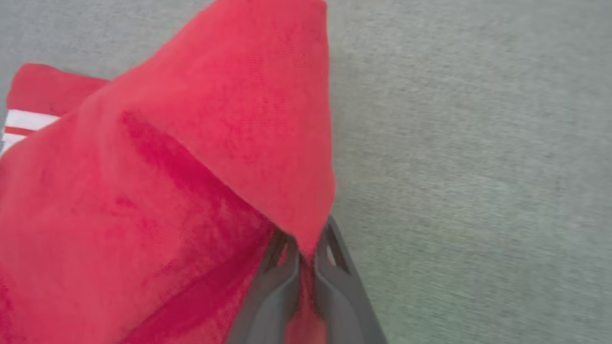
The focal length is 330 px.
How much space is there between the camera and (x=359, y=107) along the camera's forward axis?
167 mm

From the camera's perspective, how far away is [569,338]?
13.4 centimetres

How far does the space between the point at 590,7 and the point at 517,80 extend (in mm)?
68

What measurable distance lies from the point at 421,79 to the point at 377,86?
22 mm

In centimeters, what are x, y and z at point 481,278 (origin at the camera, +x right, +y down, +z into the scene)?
(7.5, 4.5, 14.3)

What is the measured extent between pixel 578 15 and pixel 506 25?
1.60 inches

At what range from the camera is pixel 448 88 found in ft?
0.542

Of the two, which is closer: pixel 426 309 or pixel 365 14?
pixel 426 309

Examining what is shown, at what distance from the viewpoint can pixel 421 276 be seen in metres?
0.145

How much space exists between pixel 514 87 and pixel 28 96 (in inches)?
10.19

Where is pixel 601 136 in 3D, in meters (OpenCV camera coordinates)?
(0.139, -0.016, 0.153)

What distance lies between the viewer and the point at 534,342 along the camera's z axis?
0.444 feet

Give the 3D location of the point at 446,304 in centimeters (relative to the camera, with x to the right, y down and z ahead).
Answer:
(5.9, 5.6, 14.2)

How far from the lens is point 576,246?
0.142 metres

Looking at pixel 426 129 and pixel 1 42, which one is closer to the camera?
pixel 426 129

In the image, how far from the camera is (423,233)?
14.9 cm

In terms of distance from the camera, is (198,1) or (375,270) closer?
(375,270)

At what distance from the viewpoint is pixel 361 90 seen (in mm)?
169

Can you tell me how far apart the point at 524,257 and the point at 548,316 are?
0.025 meters

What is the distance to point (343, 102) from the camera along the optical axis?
0.168 meters

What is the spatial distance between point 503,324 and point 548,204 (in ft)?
0.184
